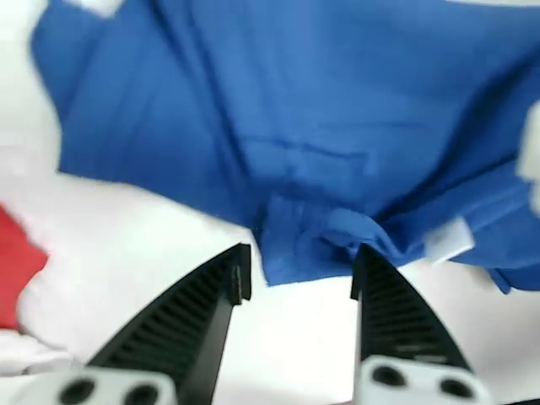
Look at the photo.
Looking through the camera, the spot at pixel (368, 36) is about 0.129 m away.
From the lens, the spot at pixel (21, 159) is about 0.147 m away.
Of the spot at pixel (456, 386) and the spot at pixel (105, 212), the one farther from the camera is the spot at pixel (105, 212).
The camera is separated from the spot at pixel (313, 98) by 0.139 m.
